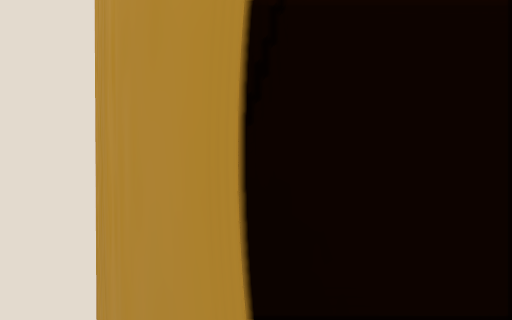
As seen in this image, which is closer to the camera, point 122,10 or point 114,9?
point 122,10

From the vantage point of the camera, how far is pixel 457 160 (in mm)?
78

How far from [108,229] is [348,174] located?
0.408 feet

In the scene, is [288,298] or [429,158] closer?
[429,158]

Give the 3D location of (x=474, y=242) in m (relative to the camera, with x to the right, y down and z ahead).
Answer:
(0.034, 0.013, 0.075)

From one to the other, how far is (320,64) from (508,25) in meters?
0.060

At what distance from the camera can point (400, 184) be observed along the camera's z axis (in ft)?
0.304

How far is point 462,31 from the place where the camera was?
7.7 cm

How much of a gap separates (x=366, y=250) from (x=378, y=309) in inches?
0.48

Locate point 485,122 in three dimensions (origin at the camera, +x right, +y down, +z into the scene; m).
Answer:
(0.034, -0.006, 0.073)

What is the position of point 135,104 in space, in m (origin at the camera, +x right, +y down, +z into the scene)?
(-0.017, -0.008, 0.069)

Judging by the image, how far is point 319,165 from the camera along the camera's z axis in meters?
0.126

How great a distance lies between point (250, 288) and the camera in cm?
18.2

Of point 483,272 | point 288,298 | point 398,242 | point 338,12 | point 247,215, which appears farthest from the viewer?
point 247,215

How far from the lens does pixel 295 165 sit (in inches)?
5.55

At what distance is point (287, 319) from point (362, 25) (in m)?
0.089

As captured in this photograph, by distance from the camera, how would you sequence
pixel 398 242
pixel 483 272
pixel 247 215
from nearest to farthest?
1. pixel 483 272
2. pixel 398 242
3. pixel 247 215

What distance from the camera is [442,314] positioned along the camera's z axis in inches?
3.22

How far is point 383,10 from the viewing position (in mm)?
98

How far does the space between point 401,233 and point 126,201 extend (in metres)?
0.052

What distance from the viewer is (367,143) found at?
104 millimetres
